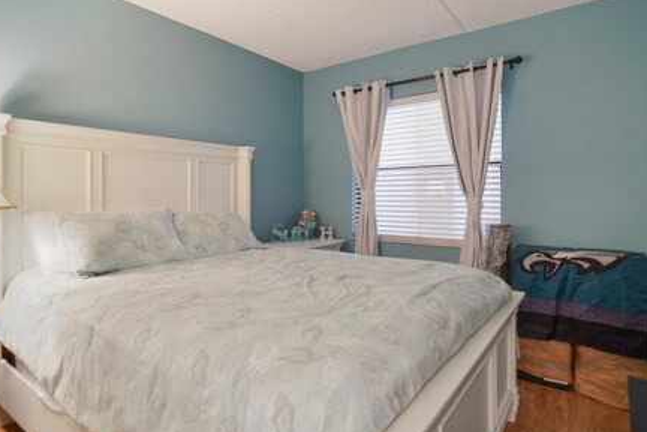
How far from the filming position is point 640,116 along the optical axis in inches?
93.2

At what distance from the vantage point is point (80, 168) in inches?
93.6

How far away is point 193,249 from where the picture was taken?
2458 millimetres

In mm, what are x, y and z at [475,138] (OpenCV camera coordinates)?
(1189, -605, 2884)

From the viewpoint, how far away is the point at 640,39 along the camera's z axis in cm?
233

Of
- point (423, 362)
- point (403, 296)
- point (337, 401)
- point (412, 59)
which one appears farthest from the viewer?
point (412, 59)

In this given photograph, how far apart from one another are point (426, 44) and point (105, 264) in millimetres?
2914

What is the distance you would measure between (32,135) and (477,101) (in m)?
2.93

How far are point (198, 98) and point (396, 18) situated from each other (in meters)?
1.67

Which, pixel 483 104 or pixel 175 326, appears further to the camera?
pixel 483 104

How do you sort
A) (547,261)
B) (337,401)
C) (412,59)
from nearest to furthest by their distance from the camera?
1. (337,401)
2. (547,261)
3. (412,59)

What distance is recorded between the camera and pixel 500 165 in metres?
2.92

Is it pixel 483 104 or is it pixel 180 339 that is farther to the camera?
pixel 483 104

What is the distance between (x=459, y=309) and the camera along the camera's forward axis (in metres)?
1.46

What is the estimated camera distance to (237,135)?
11.2 ft

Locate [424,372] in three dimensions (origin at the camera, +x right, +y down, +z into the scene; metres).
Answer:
(0.30, 0.46, 1.14)

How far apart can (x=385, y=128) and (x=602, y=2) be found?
1.80m

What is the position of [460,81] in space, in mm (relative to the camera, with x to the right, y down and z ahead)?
(1107, -1080, 2957)

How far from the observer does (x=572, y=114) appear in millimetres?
2601

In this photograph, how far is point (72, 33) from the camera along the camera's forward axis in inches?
93.7

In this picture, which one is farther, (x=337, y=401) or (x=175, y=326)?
(x=175, y=326)

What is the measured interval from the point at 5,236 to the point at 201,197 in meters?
1.21

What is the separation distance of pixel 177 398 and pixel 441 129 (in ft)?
9.36
